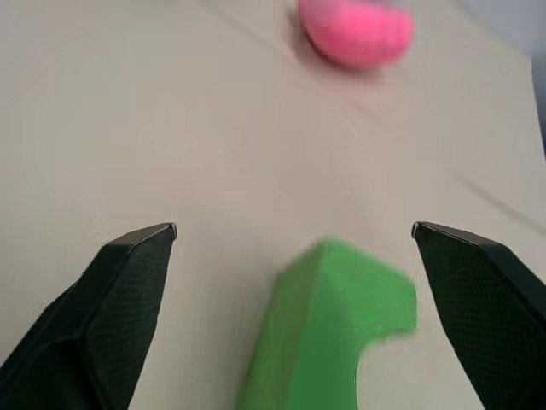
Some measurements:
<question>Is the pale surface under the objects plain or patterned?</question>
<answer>Plain</answer>
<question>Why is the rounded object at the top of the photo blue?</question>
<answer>It isn't blue; it's bright pink.</answer>
<question>What's the z-distance of the surface at <480, 266> from the camera, in m? Reply in plain English.</question>
<answer>Maybe 0.07 meters.</answer>
<question>camera to the surface at <461, 330> distance pls
[m] Reply in plain English.</question>
<answer>I'd say 0.08 meters.</answer>
<question>How much distance separates the camera from the block at <329, 333>, in m? Reply in plain English.</question>
<answer>Approximately 0.12 meters.</answer>
<question>How far away from the viewer does the surface at <250, 38> sit, in m? Reply in plain English.</question>
<answer>0.28 meters, roughly.</answer>
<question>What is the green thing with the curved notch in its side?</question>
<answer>It looks like a green arch-shaped toy block.</answer>
